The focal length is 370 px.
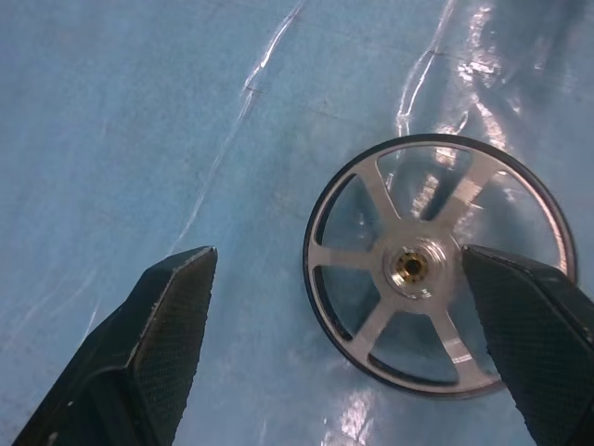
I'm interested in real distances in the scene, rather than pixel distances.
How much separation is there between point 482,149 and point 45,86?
0.226m

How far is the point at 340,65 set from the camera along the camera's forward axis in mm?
159

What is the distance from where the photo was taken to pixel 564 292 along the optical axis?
0.069 meters

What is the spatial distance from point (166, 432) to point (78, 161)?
17.2cm

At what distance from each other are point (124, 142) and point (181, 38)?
0.060 meters

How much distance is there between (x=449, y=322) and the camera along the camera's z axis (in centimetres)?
10.9

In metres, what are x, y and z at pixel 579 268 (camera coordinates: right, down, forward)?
(0.096, 0.015, 0.122)

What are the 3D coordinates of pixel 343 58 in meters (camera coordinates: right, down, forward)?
(0.020, -0.074, 0.159)

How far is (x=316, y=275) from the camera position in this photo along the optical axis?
0.432 feet

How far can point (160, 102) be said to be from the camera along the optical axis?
0.597ft

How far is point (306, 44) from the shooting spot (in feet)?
0.539

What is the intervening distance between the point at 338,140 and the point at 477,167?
61 mm

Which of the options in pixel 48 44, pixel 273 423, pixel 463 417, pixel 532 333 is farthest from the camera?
pixel 48 44

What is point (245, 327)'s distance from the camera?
0.161m

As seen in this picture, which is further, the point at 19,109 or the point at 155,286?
the point at 19,109

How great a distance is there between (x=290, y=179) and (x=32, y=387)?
0.596 feet

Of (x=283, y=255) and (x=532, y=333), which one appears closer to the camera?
(x=532, y=333)

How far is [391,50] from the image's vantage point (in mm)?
154

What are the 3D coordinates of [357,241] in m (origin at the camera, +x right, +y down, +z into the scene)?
(0.024, 0.006, 0.150)

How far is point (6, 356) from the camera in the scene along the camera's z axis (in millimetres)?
200

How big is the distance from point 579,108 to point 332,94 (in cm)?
9.4

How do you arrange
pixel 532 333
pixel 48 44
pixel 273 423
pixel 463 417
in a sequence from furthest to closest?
pixel 48 44, pixel 273 423, pixel 463 417, pixel 532 333

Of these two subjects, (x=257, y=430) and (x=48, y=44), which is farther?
(x=48, y=44)
